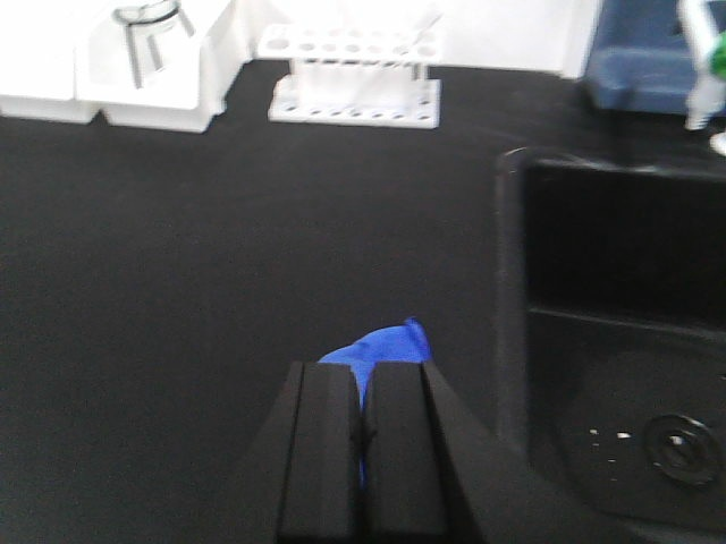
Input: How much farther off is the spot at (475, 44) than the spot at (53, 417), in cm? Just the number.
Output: 32.2
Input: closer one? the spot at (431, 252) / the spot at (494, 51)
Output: spot at (431, 252)
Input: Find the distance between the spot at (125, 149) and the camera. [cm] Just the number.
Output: 70.4
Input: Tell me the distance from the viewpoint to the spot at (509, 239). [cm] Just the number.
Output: 58.2
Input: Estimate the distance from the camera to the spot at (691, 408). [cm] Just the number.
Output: 74.2
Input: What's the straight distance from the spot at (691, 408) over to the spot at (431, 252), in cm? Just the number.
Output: 44.6
